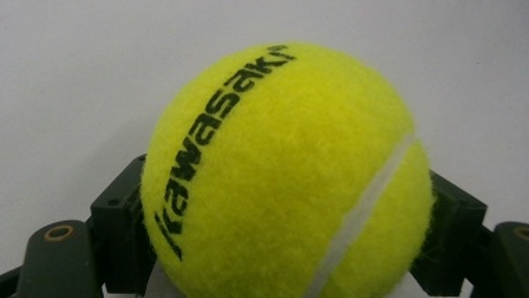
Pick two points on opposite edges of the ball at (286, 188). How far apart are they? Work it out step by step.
Actual size ≈ 4.7 cm
Endpoints: (153, 242), (415, 137)
Apparent size = √((415 - 153)² + (242 - 137)²) = 282 px
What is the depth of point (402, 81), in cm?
13.8
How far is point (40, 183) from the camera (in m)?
0.10
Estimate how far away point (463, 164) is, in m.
0.12
